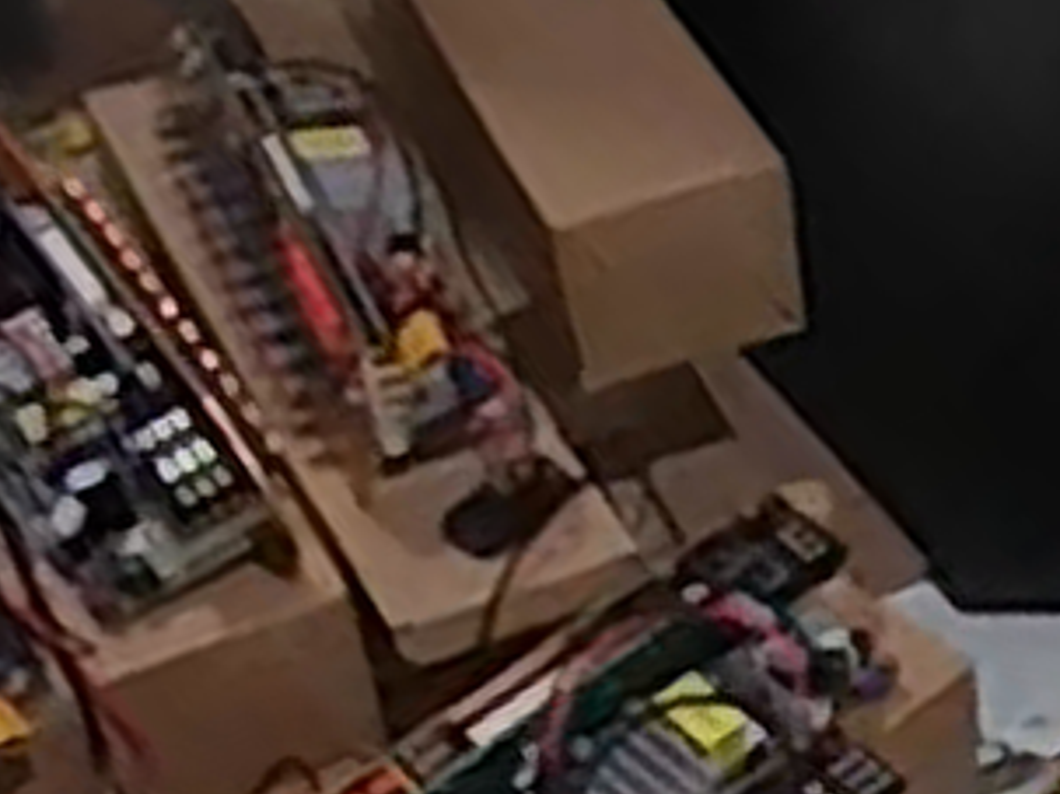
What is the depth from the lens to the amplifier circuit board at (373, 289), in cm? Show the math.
Edge pixels: (210, 41), (414, 472)
Actual size parallel to the image plane ~ 17.9 cm
Apparent size = sqrt((414 - 210)**2 + (472 - 41)**2) = 477 px
Focal length ~ 2600 px
Distance from the camera = focal length * actual size / apparent size = 2600 * 17.9 / 477 = 97.6 cm
